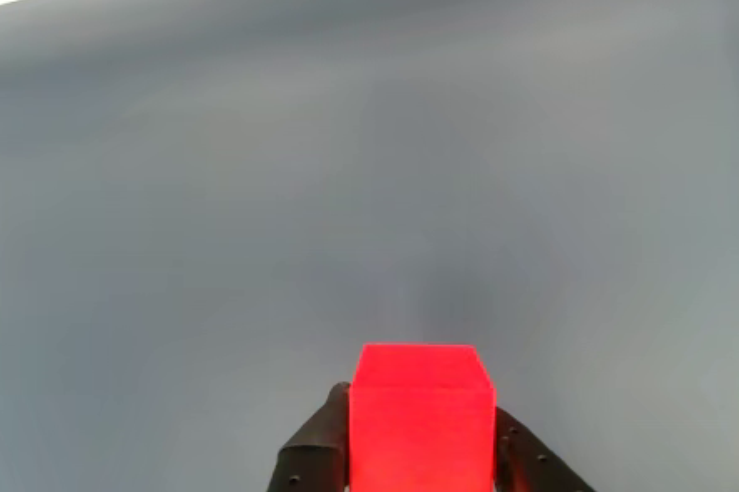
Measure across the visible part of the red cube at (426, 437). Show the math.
Physical size ~ 3.7 cm
Opposite edges: (349, 436), (496, 438)
Size in pixels = sqrt((496 - 349)**2 + (438 - 436)**2) = 147 px
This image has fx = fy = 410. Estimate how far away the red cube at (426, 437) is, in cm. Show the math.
Distance from the camera = focal length * physical size / size in pixels = 410 * 3.7 / 147 = 10.3 cm
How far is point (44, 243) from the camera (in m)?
0.221
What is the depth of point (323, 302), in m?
0.212
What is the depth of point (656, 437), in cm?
20.2
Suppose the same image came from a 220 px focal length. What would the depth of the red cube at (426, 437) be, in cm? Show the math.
Distance from the camera = focal length * physical size / size in pixels = 220 * 3.7 / 147 = 5.5 cm
